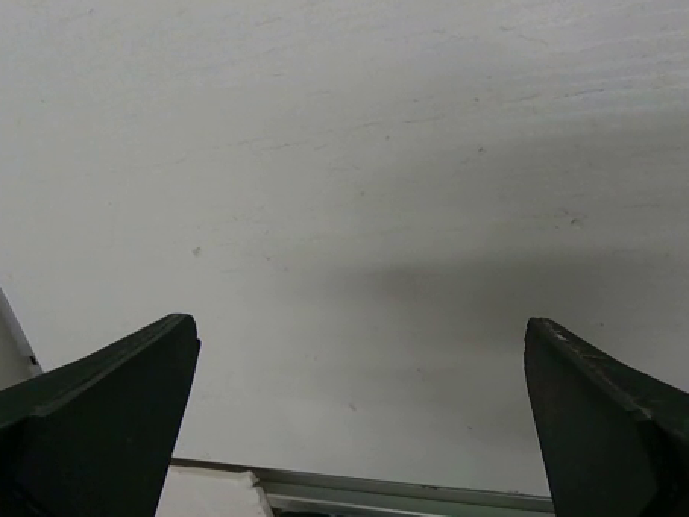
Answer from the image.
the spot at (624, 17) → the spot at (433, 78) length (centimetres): 6.3
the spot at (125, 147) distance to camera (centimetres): 27.8
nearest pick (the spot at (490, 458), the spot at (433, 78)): spot at (433, 78)
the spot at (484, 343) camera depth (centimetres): 24.5
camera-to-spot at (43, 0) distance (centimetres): 26.1
